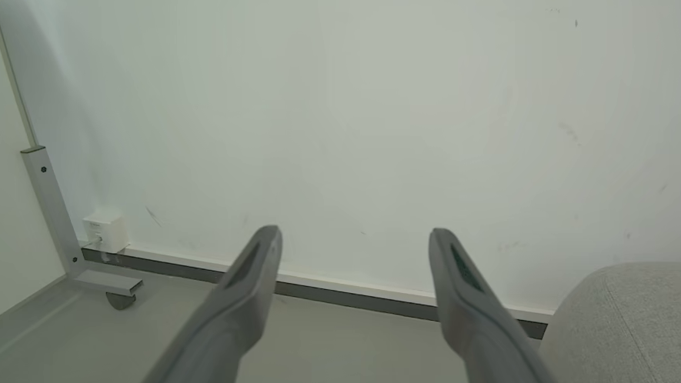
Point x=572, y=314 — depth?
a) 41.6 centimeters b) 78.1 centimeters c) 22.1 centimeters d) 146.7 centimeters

a

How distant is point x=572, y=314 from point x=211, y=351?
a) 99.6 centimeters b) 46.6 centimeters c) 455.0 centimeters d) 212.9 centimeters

b

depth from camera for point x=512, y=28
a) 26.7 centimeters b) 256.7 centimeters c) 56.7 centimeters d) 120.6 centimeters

c

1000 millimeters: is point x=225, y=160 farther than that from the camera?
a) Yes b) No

b

